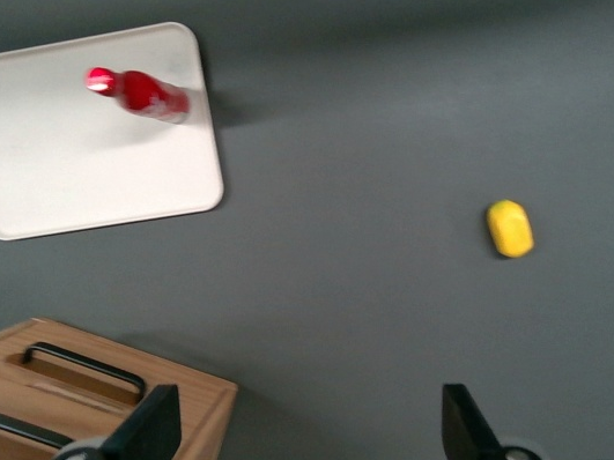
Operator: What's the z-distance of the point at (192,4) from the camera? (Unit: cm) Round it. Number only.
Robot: 64
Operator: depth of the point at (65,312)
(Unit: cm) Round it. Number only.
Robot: 72
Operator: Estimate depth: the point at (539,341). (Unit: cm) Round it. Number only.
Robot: 64
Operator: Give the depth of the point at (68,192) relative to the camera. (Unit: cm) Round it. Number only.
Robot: 69
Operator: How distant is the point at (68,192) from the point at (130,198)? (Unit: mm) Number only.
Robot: 95
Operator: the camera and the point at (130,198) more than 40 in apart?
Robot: no
